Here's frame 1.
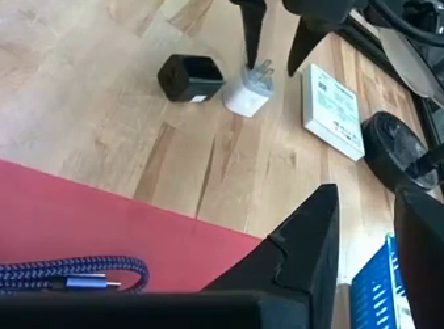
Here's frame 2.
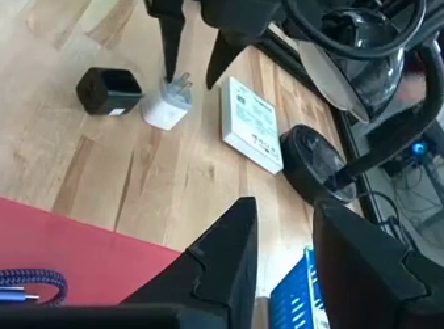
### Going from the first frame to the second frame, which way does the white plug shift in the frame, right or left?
Left.

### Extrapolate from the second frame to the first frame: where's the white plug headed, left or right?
Right.

